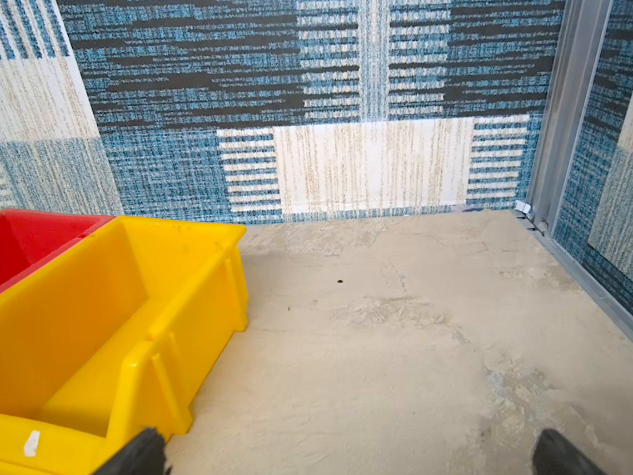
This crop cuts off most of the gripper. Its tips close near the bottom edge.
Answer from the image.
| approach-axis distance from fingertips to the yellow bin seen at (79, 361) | 15.3 centimeters |
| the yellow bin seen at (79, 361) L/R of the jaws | Left |
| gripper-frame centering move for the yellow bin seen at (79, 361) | Left by 19.8 centimeters and down by 11.0 centimeters |
